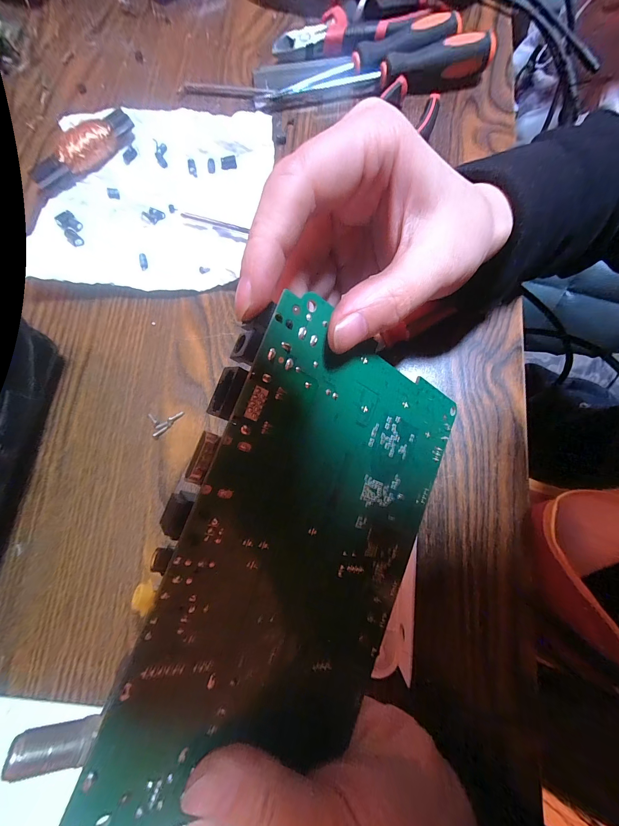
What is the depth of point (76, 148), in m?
0.238
